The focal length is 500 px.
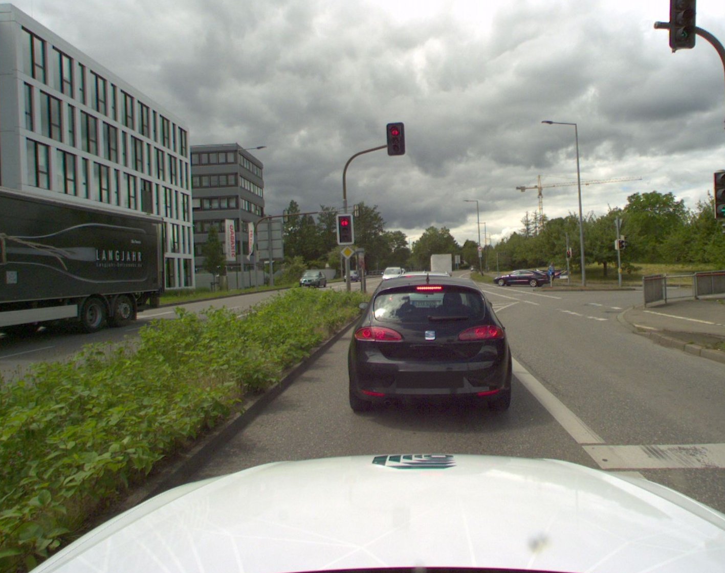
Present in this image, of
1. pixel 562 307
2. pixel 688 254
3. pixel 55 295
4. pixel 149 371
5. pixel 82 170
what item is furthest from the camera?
pixel 688 254

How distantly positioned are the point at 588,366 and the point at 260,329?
17.9 feet

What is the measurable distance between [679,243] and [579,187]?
25351 millimetres

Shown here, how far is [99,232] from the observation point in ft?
46.9

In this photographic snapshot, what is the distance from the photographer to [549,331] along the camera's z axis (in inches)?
451

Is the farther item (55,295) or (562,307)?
(562,307)

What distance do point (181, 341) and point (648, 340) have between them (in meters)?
8.64

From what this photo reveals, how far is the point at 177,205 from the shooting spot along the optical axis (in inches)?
2125

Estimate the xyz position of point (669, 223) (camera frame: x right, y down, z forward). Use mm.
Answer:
(38083, -7653, 57665)

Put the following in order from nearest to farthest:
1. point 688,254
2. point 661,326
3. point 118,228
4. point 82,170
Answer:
point 661,326 → point 118,228 → point 82,170 → point 688,254

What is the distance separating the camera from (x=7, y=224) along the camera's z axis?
439 inches

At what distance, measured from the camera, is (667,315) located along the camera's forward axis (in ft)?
43.8

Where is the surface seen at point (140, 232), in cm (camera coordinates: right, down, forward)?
(-680, -171, 1616)

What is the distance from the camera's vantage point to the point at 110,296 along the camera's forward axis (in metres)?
15.1

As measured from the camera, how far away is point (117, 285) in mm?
15037

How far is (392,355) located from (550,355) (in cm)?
453

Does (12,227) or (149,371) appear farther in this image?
(12,227)

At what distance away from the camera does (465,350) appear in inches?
192

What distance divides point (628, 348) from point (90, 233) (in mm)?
13442

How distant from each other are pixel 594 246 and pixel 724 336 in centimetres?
3803

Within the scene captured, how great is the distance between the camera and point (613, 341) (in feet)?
31.4

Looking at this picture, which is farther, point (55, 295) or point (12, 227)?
point (55, 295)

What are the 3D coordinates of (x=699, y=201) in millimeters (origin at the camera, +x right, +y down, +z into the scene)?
(32295, -7987, 44254)
